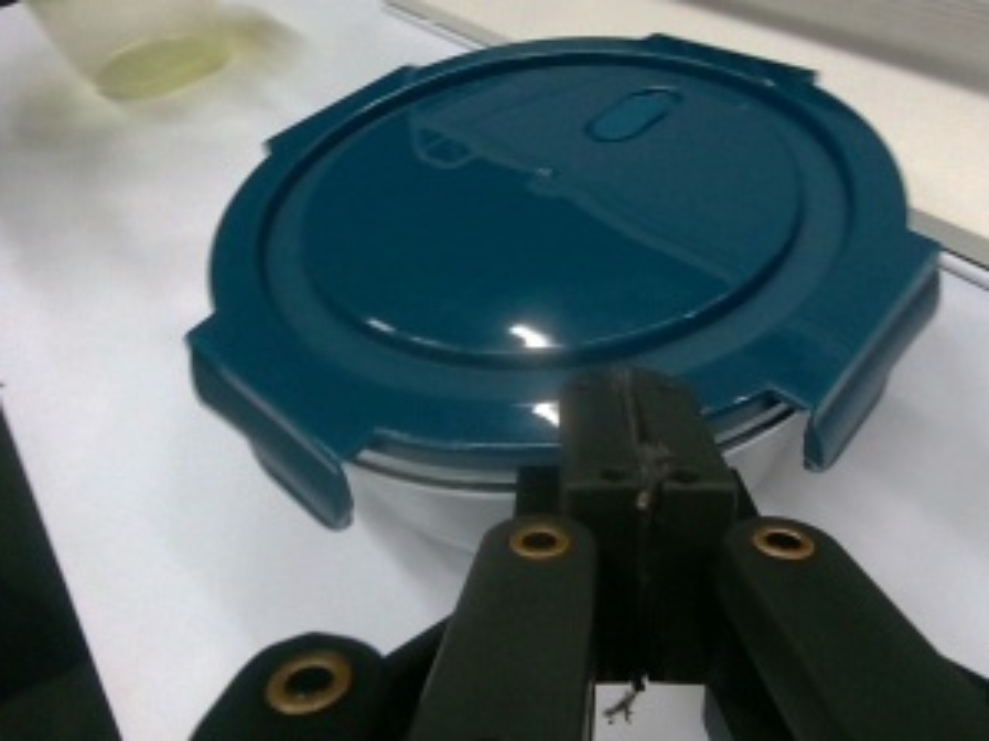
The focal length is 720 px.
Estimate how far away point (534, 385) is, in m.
0.111
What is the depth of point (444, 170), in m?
0.169
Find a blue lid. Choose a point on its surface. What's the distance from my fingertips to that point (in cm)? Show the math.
Where the fingertips would meet: pixel (604, 438), depth ≈ 11.2 cm
Blue lid: pixel (560, 206), depth ≈ 15.3 cm
Ahead = object depth - fingertip depth = 15.3 - 11.2 = 4.1 cm
Right of the fingertips ≈ -0.6 cm
Down from the fingertips ≈ -4.7 cm
Distance = sqrt(ahead^2 + right^2 + down^2) = sqrt(4.1^2 + (-0.6)^2 + (-4.7)^2) = 6.3 cm
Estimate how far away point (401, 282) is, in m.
0.136
